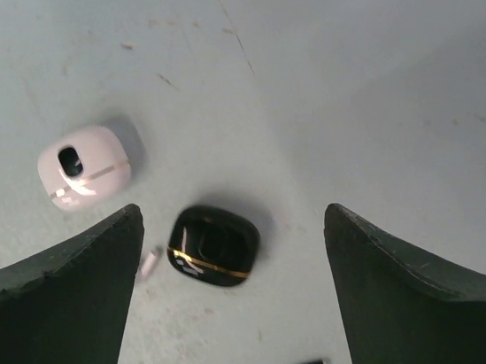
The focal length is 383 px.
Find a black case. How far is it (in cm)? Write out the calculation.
Location: (213, 245)
Edges: (172, 231), (254, 260)
Size in the image = sqrt((254 - 172)**2 + (260 - 231)**2) = 87 px
Actual size ~ 5.1 cm
Depth = focal length * actual size / size in the image = 383 * 5.1 / 87 = 22.5 cm
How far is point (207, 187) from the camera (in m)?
0.239
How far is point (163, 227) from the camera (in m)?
0.245
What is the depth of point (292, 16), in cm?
22.2
